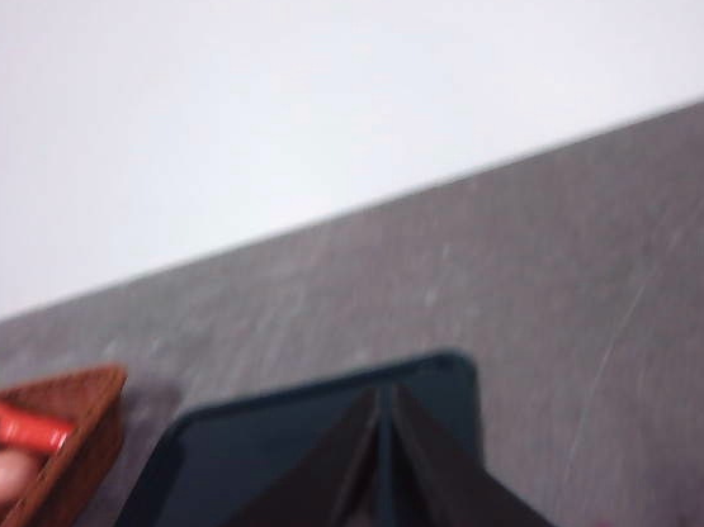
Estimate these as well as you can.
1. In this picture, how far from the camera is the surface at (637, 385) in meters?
0.351
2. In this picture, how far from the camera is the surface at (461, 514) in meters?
0.072
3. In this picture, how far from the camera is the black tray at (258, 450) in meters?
0.434
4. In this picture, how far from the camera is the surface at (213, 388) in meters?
0.540
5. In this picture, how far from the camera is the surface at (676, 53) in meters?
0.642
